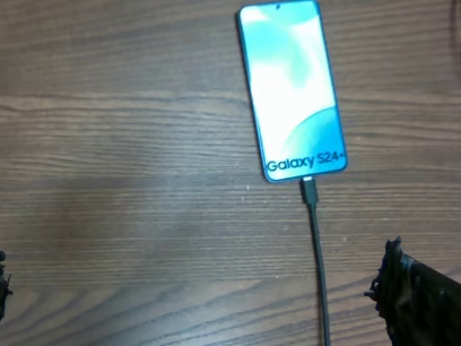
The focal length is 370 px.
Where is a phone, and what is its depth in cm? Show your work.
Location: (296, 111)
Edges: (276, 2), (307, 176)
Span in pixels = √((307 - 276)² + (176 - 2)²) = 177 px
True span ≈ 15.6 cm
Depth = focal length × true span / span in pixels = 370 × 15.6 / 177 = 32.6 cm
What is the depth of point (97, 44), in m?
0.318
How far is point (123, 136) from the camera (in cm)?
31.3
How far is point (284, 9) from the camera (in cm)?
32.6
